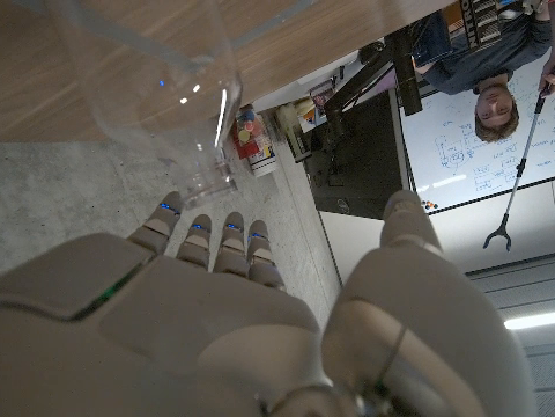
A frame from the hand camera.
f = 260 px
<question>Does pixel (533, 276) appear closer to the camera than pixel (241, 37) in this picture?</question>
<answer>No</answer>
<question>Give me the depth of pixel (542, 167). Tell me briefly.</question>
<answer>Roughly 177 cm from the viewpoint.</answer>
<question>Tell me how far into the scene pixel (460, 226) sits, measured from the camera. Tell me briefly.</question>
<answer>About 198 cm from the camera.</answer>
<question>For this image, determine the depth of pixel (260, 177). Tell me briefly.</question>
<answer>Depth: 116 cm.</answer>
<question>Checking: how far is pixel (533, 276) from pixel (260, 177)? Tell me briefly.</question>
<answer>Approximately 224 cm.</answer>
